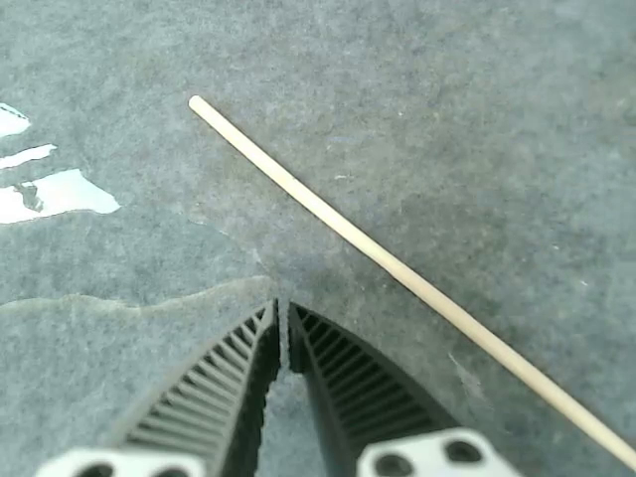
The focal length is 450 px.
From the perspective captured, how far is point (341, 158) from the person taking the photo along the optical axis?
179 millimetres

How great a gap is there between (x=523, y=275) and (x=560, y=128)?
0.202 feet

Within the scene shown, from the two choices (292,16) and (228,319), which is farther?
(292,16)

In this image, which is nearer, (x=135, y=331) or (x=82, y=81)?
(x=135, y=331)

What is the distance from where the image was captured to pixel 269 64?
0.192 meters

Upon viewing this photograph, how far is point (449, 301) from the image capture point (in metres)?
0.161

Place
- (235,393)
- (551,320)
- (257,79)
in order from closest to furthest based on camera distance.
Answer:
(235,393) < (551,320) < (257,79)

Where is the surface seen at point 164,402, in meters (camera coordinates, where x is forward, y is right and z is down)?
(0.092, -0.031, 0.033)

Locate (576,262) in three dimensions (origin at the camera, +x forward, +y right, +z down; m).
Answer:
(0.163, 0.094, 0.008)

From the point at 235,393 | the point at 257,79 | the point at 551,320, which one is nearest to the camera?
the point at 235,393

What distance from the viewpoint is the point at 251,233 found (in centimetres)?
17.6

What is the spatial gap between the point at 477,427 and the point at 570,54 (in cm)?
15.1

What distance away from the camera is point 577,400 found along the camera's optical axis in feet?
0.495

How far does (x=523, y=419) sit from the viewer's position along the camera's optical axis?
0.495 ft

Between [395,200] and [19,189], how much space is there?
15.5 centimetres

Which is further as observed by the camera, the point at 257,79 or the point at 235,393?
the point at 257,79

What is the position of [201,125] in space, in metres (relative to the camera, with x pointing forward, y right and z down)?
(0.188, -0.048, -0.048)

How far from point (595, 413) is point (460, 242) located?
7.1 cm

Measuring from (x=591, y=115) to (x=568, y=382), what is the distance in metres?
0.102

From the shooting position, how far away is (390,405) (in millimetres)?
89

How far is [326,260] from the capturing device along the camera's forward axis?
0.559ft

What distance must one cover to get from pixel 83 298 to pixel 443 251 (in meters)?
0.138

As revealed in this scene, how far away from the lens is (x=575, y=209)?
16.8cm
